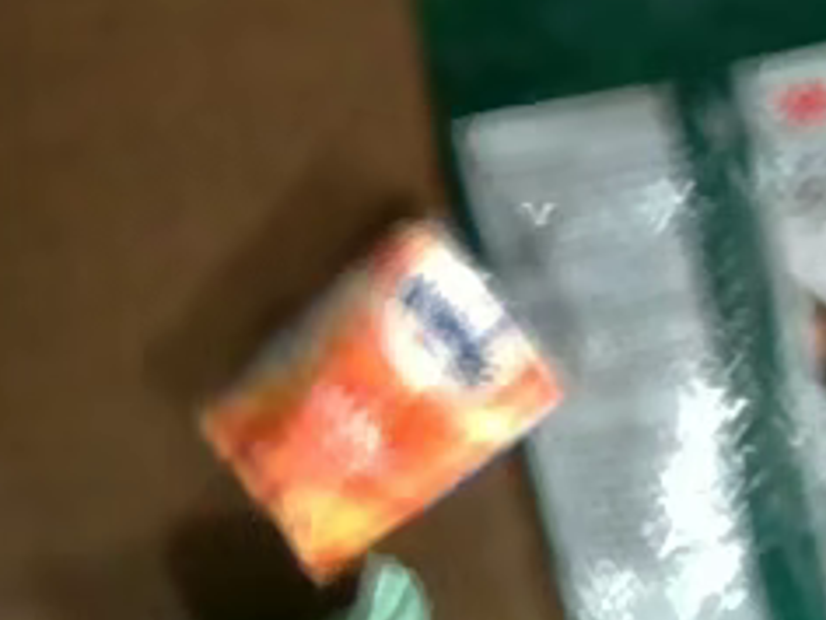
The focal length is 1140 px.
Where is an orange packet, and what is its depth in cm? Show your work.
Pixel: (400, 390)
Endpoints: (250, 490), (499, 302)
Span in the image = √((499 − 250)² + (490 − 302)²) = 312 px
Actual span ≈ 7.0 cm
Distance from the camera = focal length × actual span ÷ span in the image = 1140 × 7.0 ÷ 312 = 25.6 cm
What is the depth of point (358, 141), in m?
0.276
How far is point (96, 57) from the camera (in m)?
0.267
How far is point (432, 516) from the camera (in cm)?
29.5
